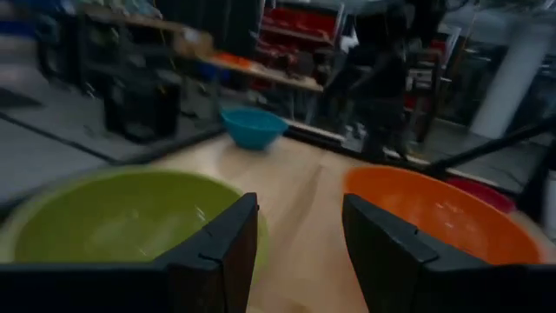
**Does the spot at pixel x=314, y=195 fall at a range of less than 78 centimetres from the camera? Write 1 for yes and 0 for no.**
1

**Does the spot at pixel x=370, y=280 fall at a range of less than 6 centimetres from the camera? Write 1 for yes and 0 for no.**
0

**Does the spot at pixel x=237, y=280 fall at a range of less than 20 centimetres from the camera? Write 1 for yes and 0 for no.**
1

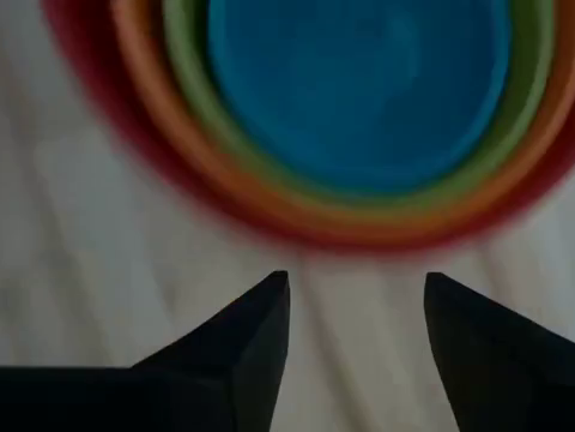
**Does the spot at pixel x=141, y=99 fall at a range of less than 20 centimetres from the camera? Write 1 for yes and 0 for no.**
1

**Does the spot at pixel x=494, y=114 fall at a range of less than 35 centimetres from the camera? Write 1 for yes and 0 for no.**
1

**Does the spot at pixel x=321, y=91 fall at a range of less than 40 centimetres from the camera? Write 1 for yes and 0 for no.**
1

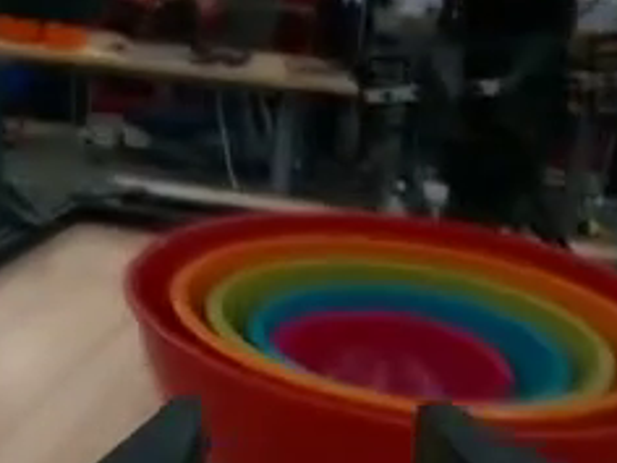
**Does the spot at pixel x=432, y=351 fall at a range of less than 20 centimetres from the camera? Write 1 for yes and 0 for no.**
0

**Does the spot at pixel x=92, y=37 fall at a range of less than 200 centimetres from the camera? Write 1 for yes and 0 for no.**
0

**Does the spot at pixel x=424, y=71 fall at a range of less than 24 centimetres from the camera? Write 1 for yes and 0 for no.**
0

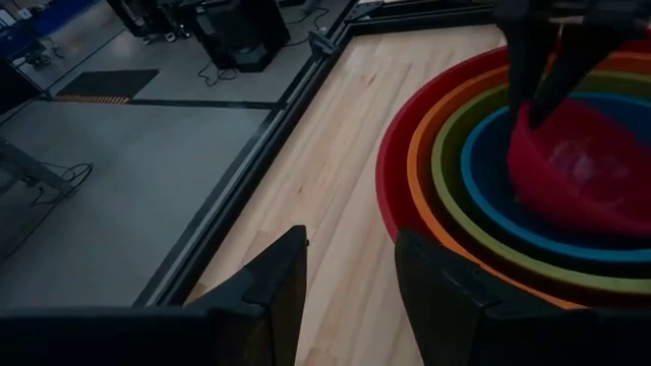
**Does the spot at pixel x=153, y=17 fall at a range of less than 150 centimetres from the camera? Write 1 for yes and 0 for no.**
0

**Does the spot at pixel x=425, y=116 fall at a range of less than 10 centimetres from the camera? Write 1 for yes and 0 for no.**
0

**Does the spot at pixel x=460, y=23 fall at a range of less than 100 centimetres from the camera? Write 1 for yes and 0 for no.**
1

